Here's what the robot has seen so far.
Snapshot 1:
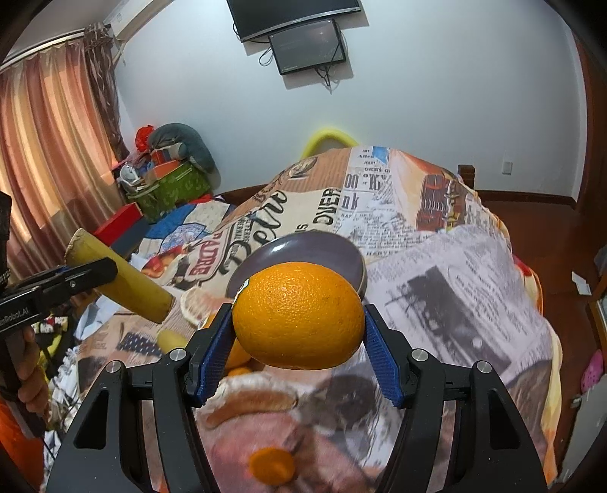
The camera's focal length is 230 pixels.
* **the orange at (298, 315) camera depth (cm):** 8.5
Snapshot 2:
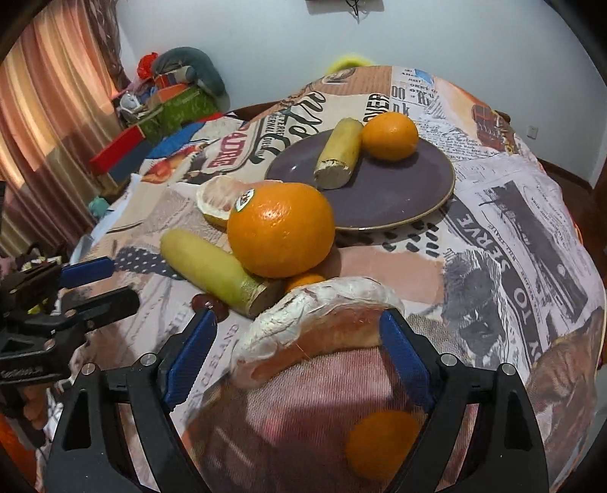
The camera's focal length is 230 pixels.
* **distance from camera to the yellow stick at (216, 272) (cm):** 15.5
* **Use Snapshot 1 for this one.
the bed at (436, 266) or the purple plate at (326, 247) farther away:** purple plate
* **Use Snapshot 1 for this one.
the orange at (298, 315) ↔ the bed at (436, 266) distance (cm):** 27.1
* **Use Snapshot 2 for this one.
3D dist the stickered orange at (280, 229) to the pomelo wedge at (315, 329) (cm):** 5.3
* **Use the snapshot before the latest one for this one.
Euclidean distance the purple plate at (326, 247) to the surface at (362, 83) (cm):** 123.8
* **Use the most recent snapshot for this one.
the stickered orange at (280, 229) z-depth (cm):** 12.0
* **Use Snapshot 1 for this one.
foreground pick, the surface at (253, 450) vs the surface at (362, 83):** surface at (253, 450)
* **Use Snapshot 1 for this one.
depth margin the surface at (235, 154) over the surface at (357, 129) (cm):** 31.7
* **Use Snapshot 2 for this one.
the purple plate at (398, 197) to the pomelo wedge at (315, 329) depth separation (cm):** 8.7
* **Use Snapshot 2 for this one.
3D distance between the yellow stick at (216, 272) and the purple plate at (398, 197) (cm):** 16.4
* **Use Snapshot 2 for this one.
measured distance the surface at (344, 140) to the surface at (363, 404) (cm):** 22.8
